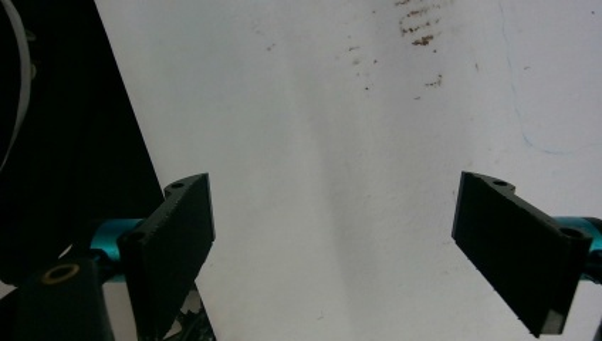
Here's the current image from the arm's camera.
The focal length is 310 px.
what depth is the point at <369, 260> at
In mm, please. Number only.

269

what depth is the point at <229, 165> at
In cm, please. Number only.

25.8

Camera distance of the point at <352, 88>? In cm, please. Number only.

24.6

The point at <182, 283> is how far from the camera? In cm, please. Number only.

8.0

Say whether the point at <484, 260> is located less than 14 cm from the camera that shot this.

yes

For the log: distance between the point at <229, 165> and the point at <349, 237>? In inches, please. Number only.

4.7

